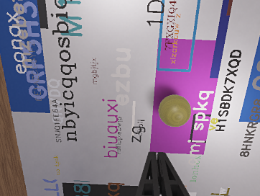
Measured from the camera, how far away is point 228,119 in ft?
0.832

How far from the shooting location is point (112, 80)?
9.60 inches

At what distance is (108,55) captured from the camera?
0.233m

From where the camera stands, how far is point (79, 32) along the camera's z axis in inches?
8.90

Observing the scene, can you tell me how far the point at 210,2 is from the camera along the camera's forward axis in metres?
0.207

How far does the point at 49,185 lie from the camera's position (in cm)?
30.9

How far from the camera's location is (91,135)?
0.897 feet
